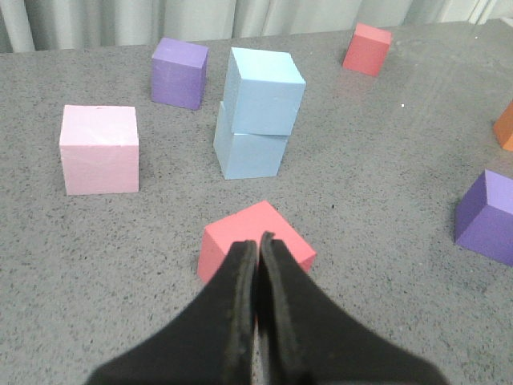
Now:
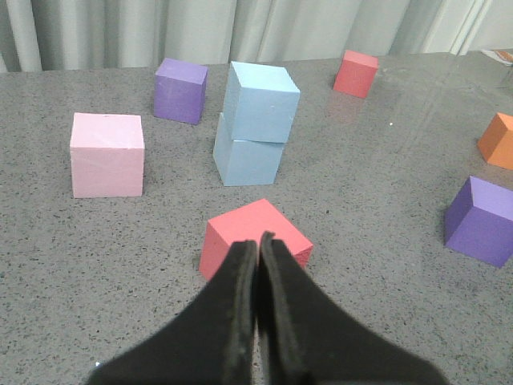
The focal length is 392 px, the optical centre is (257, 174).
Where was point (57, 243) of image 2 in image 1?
[49, 246]
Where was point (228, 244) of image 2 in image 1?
[224, 251]
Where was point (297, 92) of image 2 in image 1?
[302, 83]
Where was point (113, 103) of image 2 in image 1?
[109, 87]
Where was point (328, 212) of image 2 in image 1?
[333, 206]
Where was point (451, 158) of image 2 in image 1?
[465, 143]
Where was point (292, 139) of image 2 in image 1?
[297, 125]
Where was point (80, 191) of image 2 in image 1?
[73, 188]
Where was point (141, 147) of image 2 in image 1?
[135, 143]
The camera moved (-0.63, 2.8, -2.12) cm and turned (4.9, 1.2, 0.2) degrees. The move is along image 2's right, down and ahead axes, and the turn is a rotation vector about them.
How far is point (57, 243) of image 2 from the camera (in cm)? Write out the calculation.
Same point in image 1: (49, 246)
Lens distortion: small
Without the rotation = (49, 246) rotated by (-4.9, -1.2, -0.2) degrees = (34, 283)
Disparity in y = 283 − 243 = 40 px
Pixels from centre = 283 − 174 = 109 px
Depth = (focal length × move down − pixels from centre × move ahead) ÷ disparity = (392 × 2.8 − 109 × (-2.12)) ÷ 40 = (1097.6 − (-231.08)) ÷ 40 = 1328.68 ÷ 40 = 33.2 cm
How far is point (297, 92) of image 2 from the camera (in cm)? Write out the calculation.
Same point in image 1: (302, 83)
Lens distortion: small
Without the rotation = (302, 83) rotated by (-4.9, -1.2, -0.2) degrees = (293, 118)
Disparity in y = 118 − 92 = 26 px
Pixels from centre = 118 − 174 = -56 px
Depth = (focal length × move down − pixels from centre × move ahead) ÷ disparity = (392 × 2.8 − (-56) × (-2.12)) ÷ 26 = (1097.6 − 118.72) ÷ 26 = 978.88 ÷ 26 = 37.6 cm
